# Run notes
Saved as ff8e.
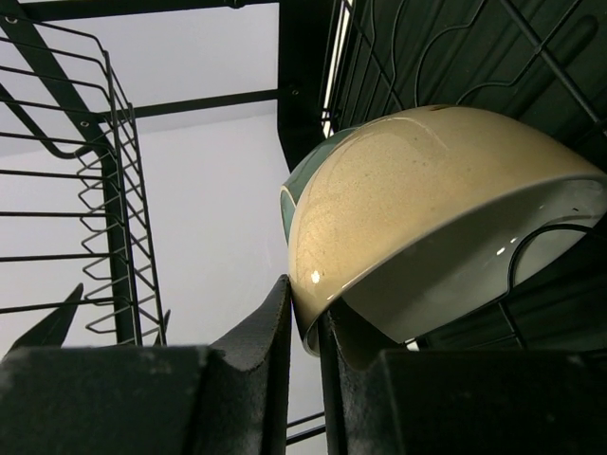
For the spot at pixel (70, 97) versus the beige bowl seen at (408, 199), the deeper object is the spot at pixel (70, 97).
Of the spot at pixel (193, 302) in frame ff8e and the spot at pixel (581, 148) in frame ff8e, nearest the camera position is the spot at pixel (581, 148) in frame ff8e.
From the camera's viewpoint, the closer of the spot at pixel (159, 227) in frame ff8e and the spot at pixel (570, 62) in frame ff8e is the spot at pixel (570, 62) in frame ff8e.
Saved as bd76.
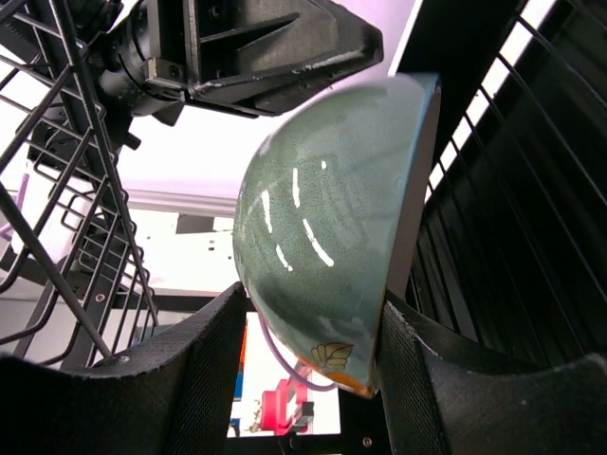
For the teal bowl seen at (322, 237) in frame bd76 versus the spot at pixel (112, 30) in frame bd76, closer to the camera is the teal bowl seen at (322, 237) in frame bd76.
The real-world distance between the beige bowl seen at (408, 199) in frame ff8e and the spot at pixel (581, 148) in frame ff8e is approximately 11.1 cm.
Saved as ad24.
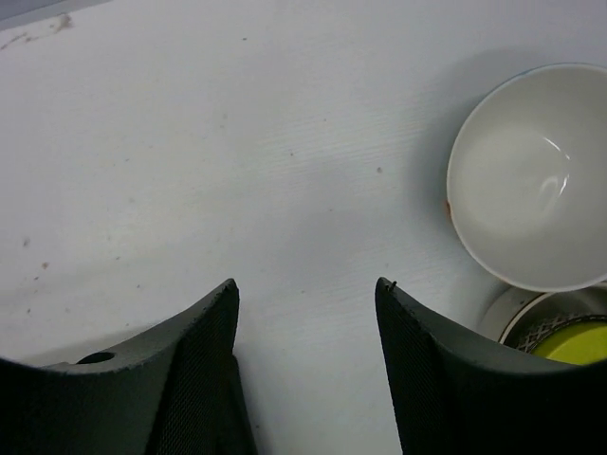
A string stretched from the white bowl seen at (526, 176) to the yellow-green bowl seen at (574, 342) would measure 13.9 cm.
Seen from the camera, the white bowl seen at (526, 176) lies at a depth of 31.8 cm.
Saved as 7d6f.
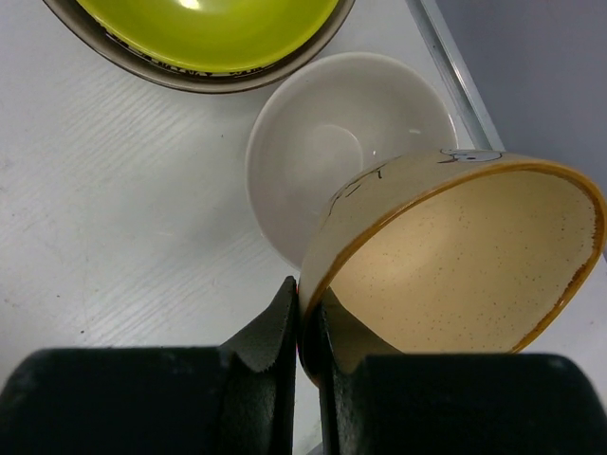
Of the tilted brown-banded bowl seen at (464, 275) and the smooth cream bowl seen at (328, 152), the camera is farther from the smooth cream bowl.
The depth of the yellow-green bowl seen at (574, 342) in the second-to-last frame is 25.4 cm.
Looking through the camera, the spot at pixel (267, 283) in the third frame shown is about 34.2 cm away.
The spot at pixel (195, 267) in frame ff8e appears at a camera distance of 70.1 cm.
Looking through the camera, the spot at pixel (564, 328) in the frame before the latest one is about 26.5 cm away.
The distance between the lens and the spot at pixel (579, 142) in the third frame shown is 30.9 cm.
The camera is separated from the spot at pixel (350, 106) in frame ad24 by 31.9 cm.
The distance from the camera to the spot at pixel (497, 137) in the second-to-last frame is 31.3 cm.
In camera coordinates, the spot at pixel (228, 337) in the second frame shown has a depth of 10.7 cm.
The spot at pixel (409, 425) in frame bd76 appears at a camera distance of 8.3 cm.
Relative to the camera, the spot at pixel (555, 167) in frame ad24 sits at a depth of 31.4 cm.
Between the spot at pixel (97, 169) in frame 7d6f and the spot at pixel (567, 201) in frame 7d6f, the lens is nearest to the spot at pixel (567, 201) in frame 7d6f.
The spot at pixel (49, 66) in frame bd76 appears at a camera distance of 22.8 cm.
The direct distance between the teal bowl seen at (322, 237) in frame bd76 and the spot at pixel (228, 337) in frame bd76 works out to 3.9 cm.
